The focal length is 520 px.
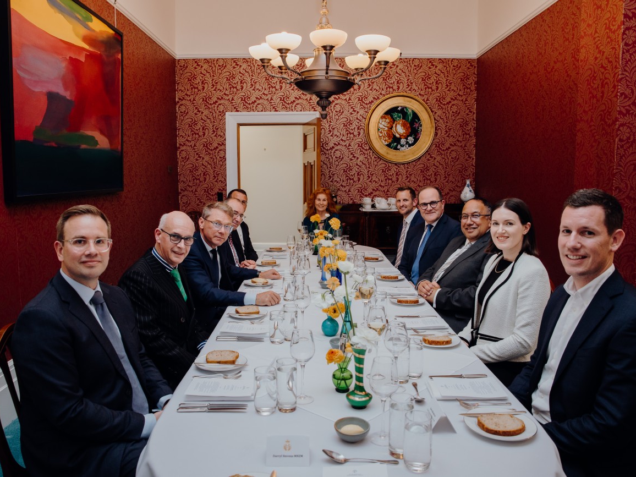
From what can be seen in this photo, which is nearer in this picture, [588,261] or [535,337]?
[588,261]

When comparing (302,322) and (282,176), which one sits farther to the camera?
(282,176)

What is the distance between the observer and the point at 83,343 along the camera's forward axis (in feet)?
5.51

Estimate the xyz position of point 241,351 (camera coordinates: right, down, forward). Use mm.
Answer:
(-308, 452, 2097)

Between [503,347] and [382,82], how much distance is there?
17.1 ft

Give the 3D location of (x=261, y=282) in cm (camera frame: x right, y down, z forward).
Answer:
(-38, 29, 348)

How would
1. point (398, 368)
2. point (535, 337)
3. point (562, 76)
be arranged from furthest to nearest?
point (562, 76), point (535, 337), point (398, 368)

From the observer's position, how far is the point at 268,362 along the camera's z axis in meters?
1.98

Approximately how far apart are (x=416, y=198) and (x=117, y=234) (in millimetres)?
3177

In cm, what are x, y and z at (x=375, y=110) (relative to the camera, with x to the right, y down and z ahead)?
(76, -169, 690)

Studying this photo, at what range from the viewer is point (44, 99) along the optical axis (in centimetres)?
342

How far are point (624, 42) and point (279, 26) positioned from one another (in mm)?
4440

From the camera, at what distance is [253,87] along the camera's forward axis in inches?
270

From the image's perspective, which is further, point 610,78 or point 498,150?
point 498,150

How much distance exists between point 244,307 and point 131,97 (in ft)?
11.2

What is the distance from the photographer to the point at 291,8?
671cm

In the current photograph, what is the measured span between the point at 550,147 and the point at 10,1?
14.1 ft

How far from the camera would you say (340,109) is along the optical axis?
6917mm

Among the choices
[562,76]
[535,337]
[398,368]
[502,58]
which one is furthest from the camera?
[502,58]

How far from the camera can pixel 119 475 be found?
1.63m

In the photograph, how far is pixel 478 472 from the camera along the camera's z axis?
1.23m

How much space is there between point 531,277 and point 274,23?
18.2ft

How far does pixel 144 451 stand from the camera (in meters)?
1.37
